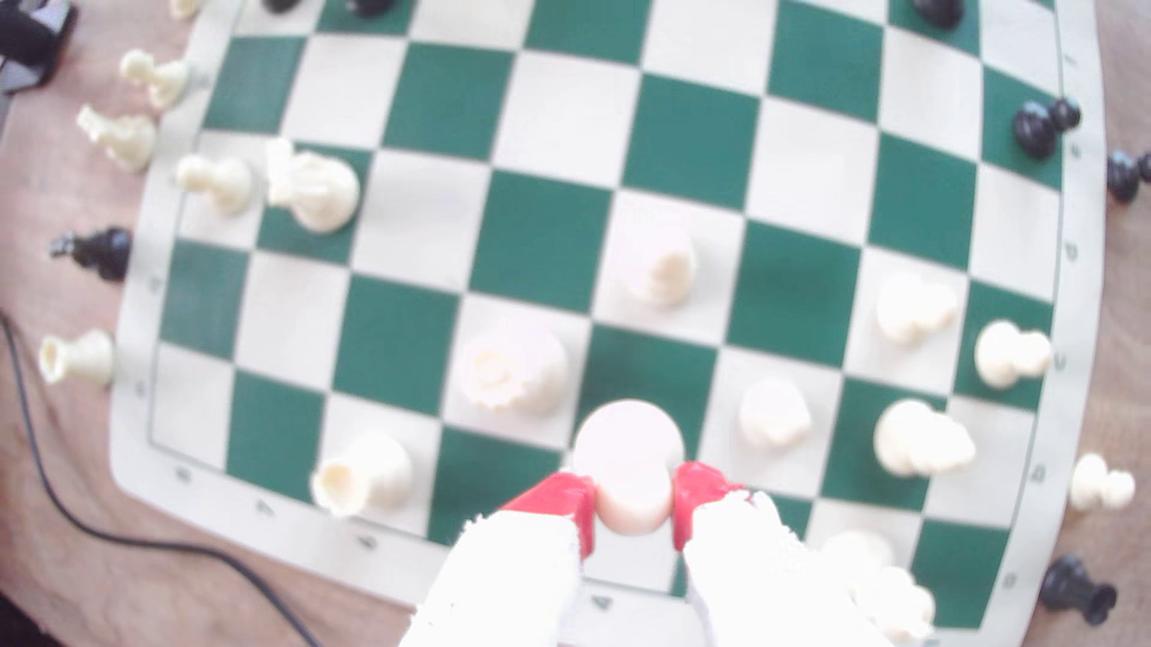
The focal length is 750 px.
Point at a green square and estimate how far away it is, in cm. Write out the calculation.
Pixel: (693, 131)
Opposite edges: (632, 129), (751, 154)
Size in the image = sqrt((751 - 632)^2 + (154 - 129)^2) = 122 px
True size ≈ 3.5 cm
Depth = focal length * true size / size in the image = 750 * 3.5 / 122 = 21.5 cm
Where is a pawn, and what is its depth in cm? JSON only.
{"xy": [1013, 353], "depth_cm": 18.6}
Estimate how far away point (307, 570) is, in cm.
21.7
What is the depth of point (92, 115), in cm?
18.0
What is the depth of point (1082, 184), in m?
0.20
